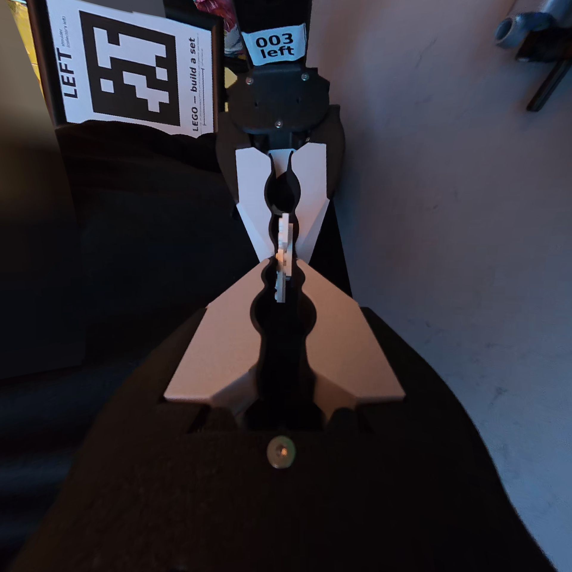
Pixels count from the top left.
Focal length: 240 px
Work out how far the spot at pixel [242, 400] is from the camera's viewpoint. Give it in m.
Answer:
0.070 meters
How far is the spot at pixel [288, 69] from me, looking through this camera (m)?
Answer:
0.174 meters
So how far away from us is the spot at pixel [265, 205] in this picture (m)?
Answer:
0.163 meters
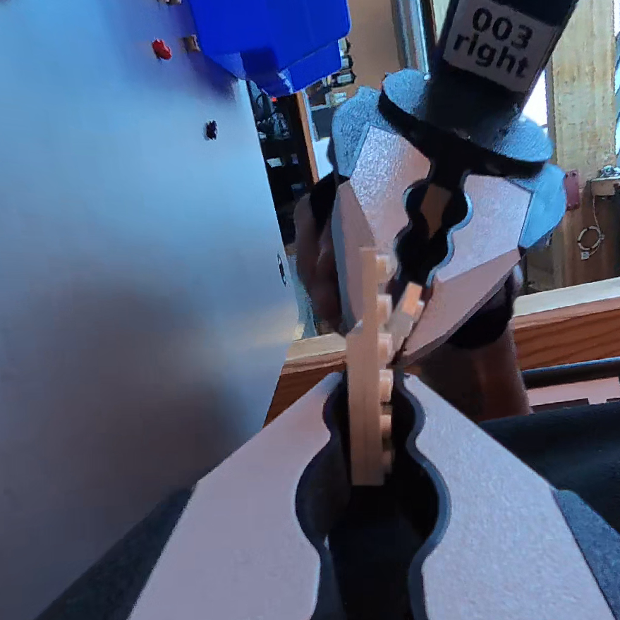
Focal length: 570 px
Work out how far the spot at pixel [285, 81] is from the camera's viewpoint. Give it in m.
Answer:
0.528 meters
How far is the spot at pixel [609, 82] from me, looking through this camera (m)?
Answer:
5.278 meters
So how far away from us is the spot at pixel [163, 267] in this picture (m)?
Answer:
0.240 meters
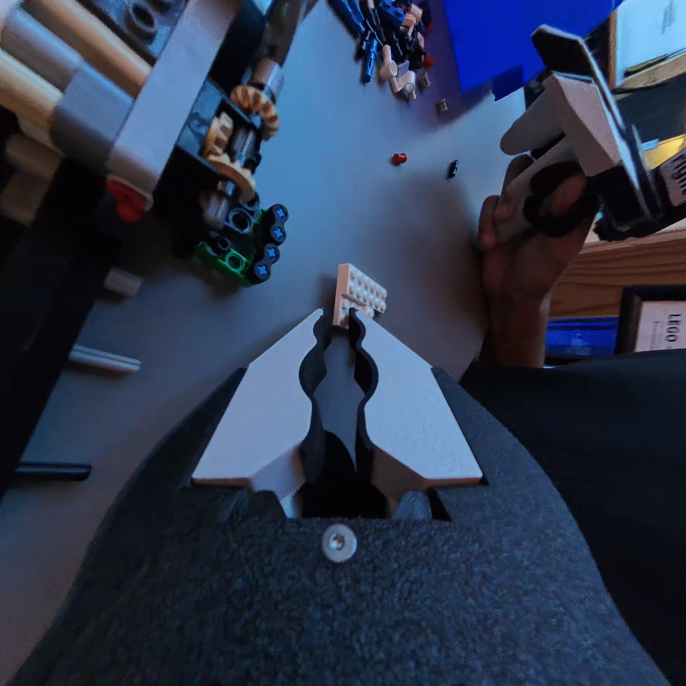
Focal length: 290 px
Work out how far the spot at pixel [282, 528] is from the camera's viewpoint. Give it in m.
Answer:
0.051 meters
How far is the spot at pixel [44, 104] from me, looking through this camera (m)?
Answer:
0.047 meters
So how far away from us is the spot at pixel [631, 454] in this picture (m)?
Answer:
0.199 meters
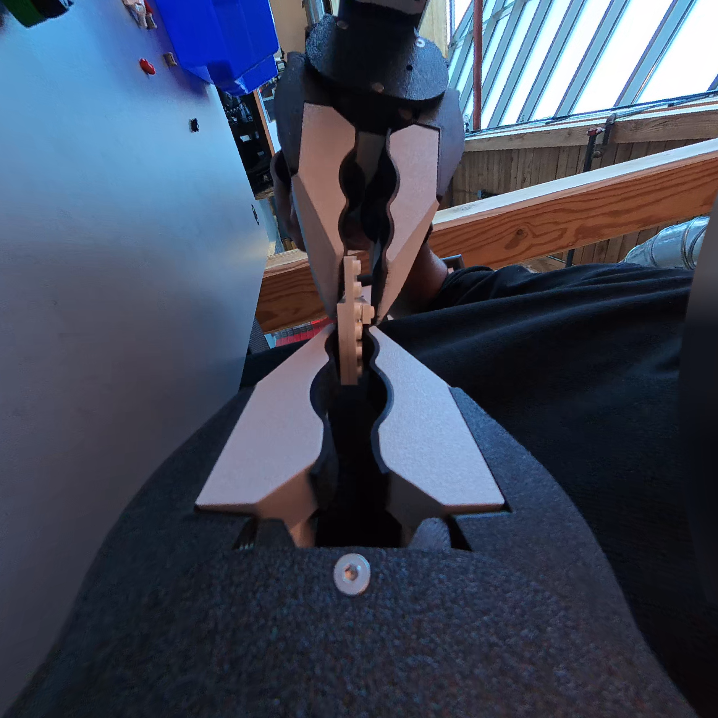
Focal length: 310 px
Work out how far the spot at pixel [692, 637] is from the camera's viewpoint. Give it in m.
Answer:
0.110 meters
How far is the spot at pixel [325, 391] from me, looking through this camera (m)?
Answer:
0.100 meters
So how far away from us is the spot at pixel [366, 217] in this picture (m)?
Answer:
0.180 meters
